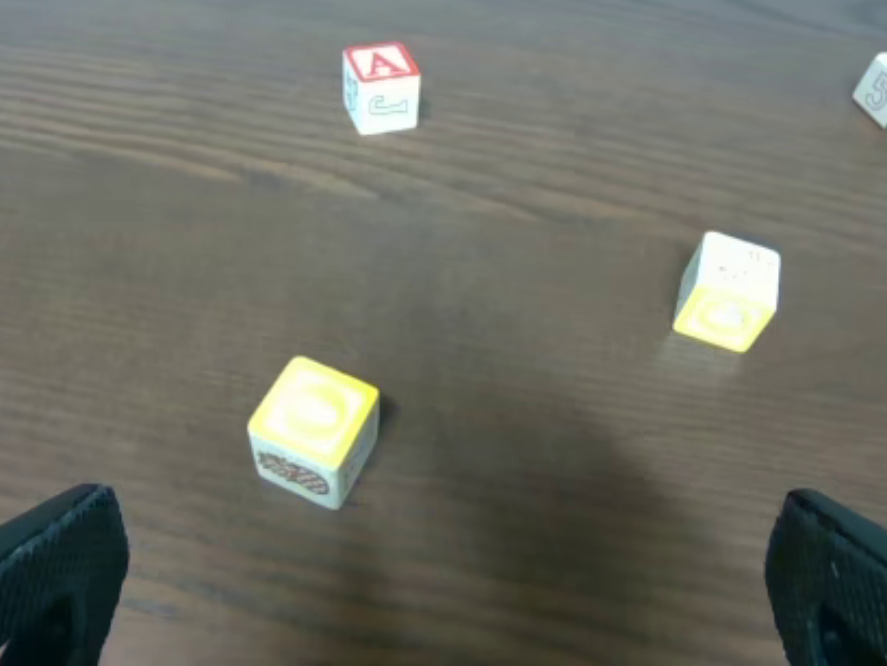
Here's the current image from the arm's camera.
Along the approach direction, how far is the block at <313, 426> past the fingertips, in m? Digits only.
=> 0.094
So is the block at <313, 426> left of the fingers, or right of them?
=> left
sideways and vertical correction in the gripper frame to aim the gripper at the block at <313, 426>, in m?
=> left 0.036, down 0.057
